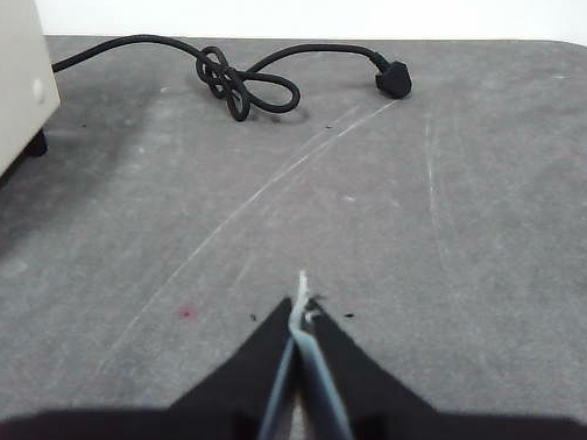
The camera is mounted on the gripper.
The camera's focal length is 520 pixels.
Prompt: Please report the distance between the lens and the spot at (66, 248). I need it in cm.
Response: 33

Prompt: Compare the depth of the spot at (317, 320) and the spot at (487, 352). Which is farther?
Response: spot at (487, 352)

Prompt: How far is the spot at (78, 158) from me, looking through this camera? I need it in cm.
Response: 43

Prompt: The spot at (57, 190) is less than 50 centimeters from camera, true?
Response: Yes.

Prompt: Between the spot at (471, 404) and the spot at (36, 18), which is at greater depth?
Response: spot at (36, 18)

